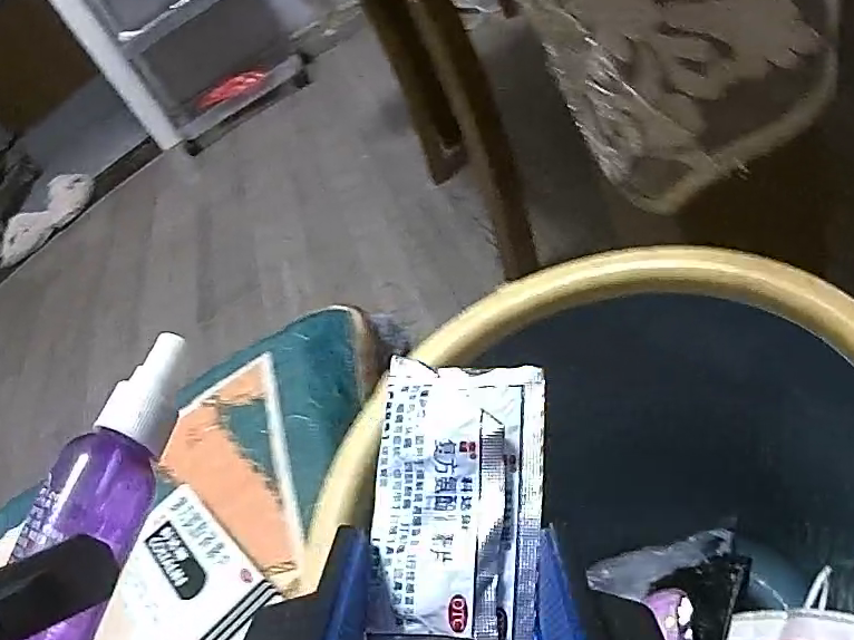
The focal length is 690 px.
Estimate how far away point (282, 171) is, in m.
1.182
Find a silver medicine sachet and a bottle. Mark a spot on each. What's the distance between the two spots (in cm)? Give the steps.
Silver medicine sachet: at (455, 519), depth ≈ 12.0 cm
Bottle: at (93, 502), depth ≈ 16.6 cm
Difference across the image ≈ 9.8 cm
Depth difference = 16.6 − 12.0 = 4.6 cm
Distance = √(difference across the image² + depth difference²) = √(9.8² + 4.6²) = 10.8 cm
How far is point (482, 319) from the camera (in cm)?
32.5
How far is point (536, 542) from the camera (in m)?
0.121
